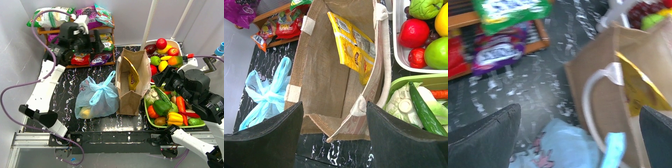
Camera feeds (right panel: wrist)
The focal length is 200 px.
**Is 34cm more than the distance from the fingertips to the grocery bag at pixel <563, 167>? Return JSON.**
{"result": true}

